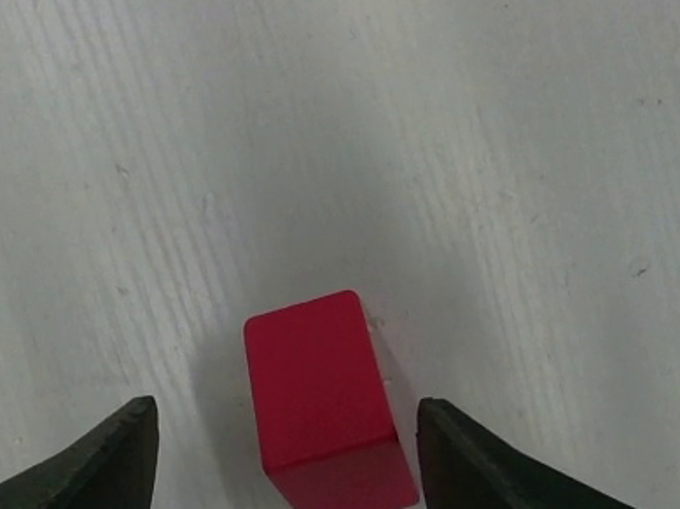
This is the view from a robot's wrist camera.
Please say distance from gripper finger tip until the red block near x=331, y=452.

roughly 1.7cm

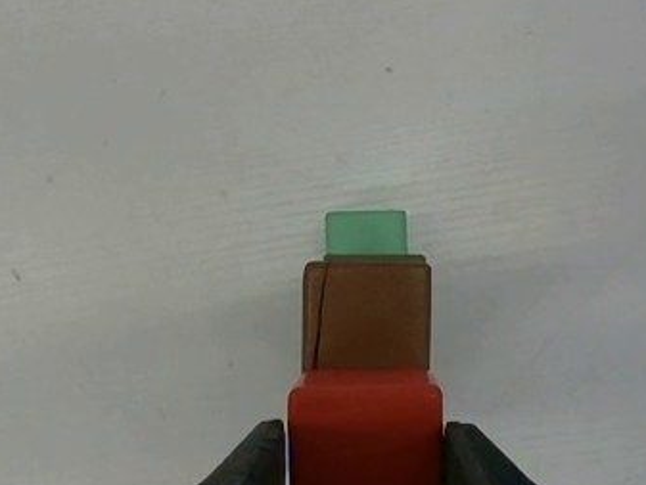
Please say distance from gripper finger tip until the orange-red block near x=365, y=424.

roughly 1.1cm

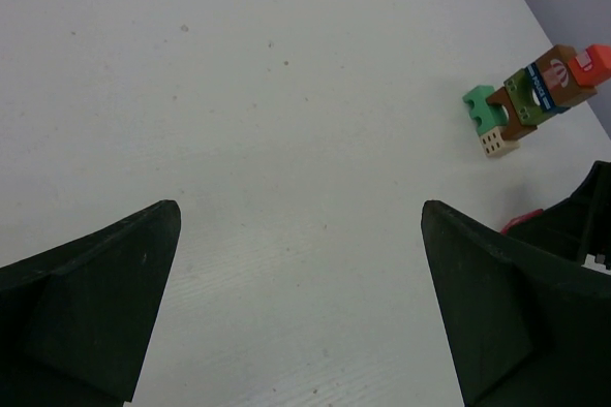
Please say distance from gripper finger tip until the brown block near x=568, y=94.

roughly 41.4cm

